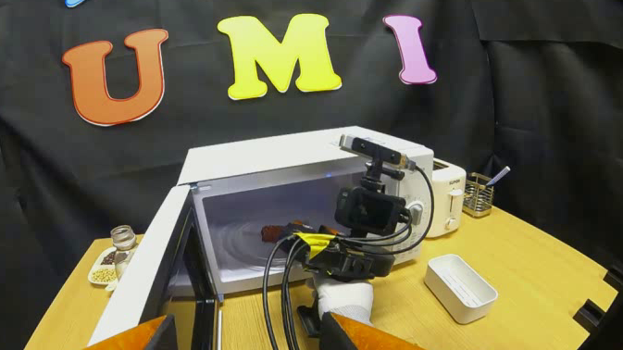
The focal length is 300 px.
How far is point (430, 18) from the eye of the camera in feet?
2.954

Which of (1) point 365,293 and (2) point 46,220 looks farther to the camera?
(2) point 46,220

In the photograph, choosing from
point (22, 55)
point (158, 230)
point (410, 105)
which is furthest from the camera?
point (410, 105)

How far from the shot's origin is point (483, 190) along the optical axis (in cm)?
68.6

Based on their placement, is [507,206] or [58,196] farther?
[507,206]

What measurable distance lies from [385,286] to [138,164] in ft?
2.300

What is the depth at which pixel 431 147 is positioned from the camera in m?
1.020

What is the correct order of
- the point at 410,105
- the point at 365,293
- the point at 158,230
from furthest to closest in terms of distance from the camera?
the point at 410,105, the point at 365,293, the point at 158,230

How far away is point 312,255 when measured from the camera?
30.6cm

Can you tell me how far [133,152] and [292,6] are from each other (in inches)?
27.61

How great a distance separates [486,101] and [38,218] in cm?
167.3

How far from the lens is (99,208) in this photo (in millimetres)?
677

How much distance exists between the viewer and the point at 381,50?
2.948 ft

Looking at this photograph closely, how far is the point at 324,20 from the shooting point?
2.765 ft

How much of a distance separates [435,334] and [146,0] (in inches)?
43.42

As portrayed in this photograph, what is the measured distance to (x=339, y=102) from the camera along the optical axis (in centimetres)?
90.5

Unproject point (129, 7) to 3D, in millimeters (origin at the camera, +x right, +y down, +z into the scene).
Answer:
(-488, -571, 605)

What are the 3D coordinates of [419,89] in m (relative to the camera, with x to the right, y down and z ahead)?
(0.394, -0.341, 0.962)

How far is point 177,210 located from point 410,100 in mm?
897

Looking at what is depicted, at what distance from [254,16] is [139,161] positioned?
1.963 ft

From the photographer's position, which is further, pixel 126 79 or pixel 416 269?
pixel 126 79

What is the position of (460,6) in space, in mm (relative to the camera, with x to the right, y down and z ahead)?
(671, -795, 930)

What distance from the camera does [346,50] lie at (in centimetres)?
88.4
